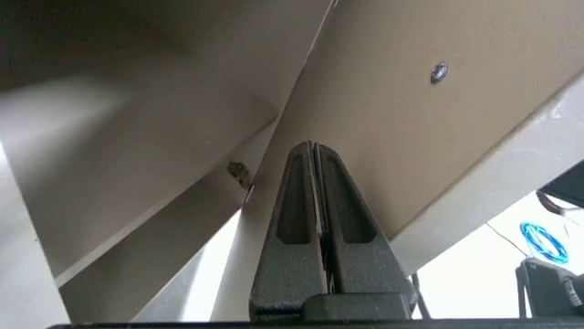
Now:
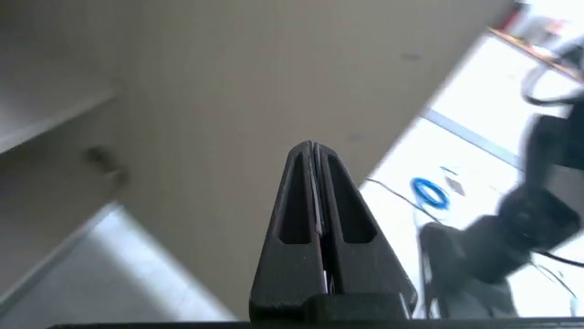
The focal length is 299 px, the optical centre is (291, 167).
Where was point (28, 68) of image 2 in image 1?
[209, 93]
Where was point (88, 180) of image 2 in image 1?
[221, 189]
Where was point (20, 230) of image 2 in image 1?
[169, 229]
